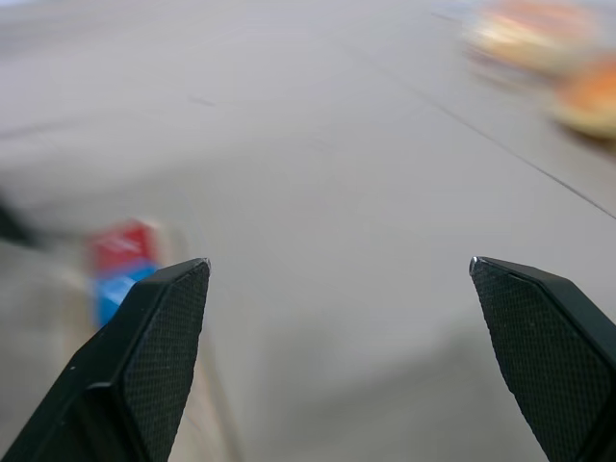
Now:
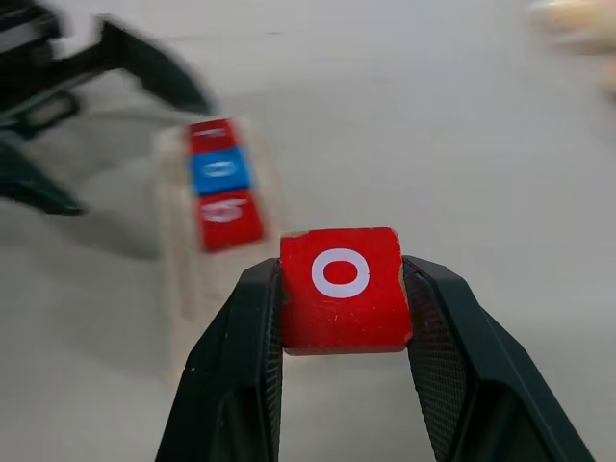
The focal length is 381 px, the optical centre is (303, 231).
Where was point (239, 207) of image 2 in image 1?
hidden
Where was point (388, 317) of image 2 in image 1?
moved
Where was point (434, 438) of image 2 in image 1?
on the gripper
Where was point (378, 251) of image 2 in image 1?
moved
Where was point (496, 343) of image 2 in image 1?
on the gripper
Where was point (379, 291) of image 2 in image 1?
moved
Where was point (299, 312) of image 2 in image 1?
moved
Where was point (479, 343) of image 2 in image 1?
on the gripper
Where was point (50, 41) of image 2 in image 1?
out of view
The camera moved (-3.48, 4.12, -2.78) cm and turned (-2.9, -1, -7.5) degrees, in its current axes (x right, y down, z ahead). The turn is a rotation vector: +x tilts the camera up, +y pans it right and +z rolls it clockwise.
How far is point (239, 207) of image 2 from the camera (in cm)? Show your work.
In image 1: hidden, so can't triangulate
Depth by eye: about 19.5 cm
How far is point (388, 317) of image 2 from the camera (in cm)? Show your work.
In image 1: it moved, so can't triangulate
Depth by eye: about 8.6 cm
